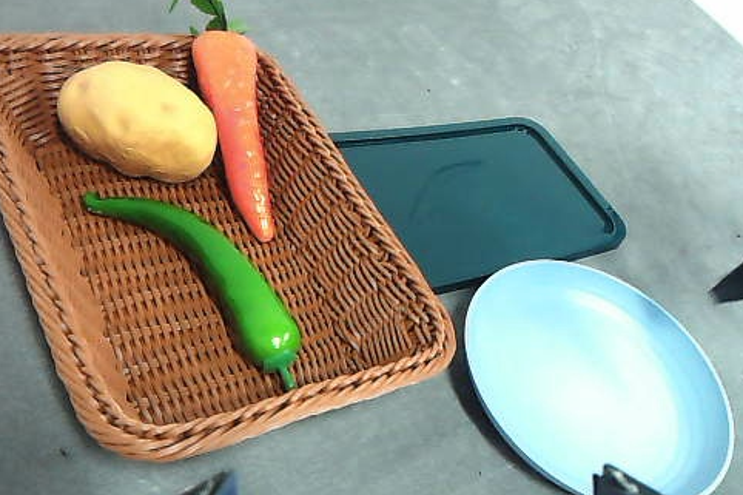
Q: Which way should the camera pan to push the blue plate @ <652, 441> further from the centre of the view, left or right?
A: Left
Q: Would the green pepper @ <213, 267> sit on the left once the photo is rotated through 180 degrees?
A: No
